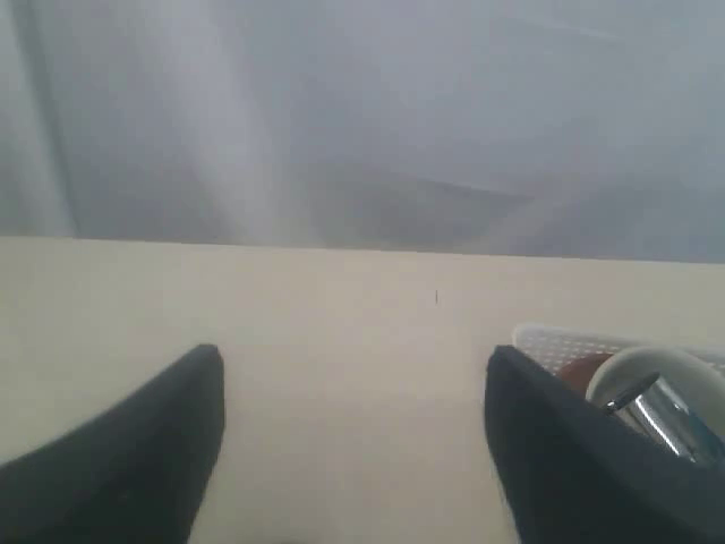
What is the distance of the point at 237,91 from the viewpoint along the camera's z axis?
729mm

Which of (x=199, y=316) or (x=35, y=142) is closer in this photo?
(x=199, y=316)

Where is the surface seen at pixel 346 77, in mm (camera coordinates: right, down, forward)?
(-19, -222, 733)

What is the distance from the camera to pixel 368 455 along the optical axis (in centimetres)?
46.9

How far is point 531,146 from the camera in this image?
831mm

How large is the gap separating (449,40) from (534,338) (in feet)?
1.424

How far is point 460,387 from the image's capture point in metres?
0.538

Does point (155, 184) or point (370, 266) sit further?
point (155, 184)

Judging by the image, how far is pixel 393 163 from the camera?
824 mm

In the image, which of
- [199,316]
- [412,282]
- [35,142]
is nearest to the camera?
[199,316]

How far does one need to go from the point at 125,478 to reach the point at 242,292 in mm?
539

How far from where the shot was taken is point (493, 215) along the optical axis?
2.975 feet

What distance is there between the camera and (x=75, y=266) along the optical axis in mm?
599

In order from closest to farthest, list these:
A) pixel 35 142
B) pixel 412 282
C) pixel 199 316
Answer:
pixel 199 316, pixel 412 282, pixel 35 142

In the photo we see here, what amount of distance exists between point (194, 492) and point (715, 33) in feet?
2.875

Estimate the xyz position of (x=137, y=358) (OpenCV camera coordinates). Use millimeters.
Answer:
(-204, 102, 514)

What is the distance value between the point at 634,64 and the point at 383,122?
1.142ft

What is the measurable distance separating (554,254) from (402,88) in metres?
0.416

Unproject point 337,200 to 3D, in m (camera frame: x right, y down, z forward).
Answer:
(-0.036, -0.072, 0.854)

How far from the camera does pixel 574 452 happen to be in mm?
79

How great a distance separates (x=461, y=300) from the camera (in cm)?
63.8

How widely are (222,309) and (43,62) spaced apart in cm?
39.0

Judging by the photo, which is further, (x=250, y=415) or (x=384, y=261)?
(x=384, y=261)
